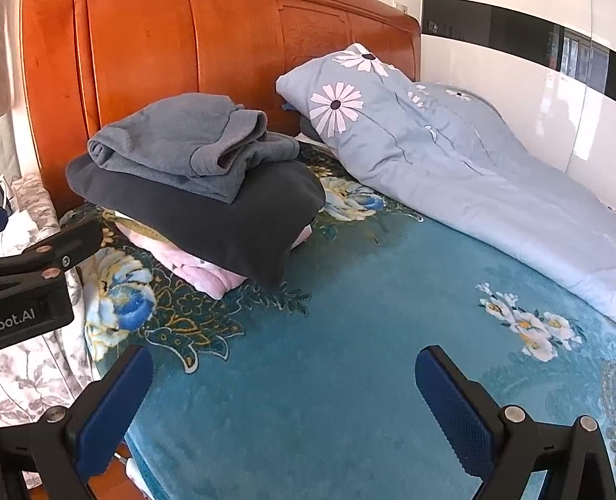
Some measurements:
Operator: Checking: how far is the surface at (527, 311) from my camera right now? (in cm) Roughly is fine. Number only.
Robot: 44
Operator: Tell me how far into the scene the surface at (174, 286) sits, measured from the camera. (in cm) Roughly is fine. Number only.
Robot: 42
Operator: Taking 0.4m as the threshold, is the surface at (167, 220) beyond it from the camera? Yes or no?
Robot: No.
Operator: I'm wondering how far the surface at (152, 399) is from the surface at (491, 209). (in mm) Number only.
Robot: 725
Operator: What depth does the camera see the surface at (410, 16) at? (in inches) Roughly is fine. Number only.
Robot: 48
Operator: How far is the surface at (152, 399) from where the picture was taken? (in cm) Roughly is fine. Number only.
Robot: 27
